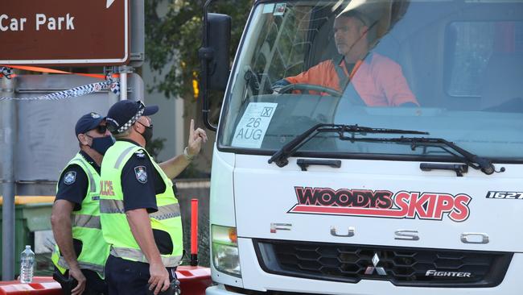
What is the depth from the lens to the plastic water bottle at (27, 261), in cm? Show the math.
Opposite edges: (28, 244), (26, 283)
Actual span across the line of sight ≈ 26.2 cm
Span in pixels = sqrt((28 - 26)^2 + (283 - 244)^2) = 39 px
Focal length ≈ 1970 px
Distance = focal length * actual span / span in pixels = 1970 * 26.2 / 39 = 1323.4 cm
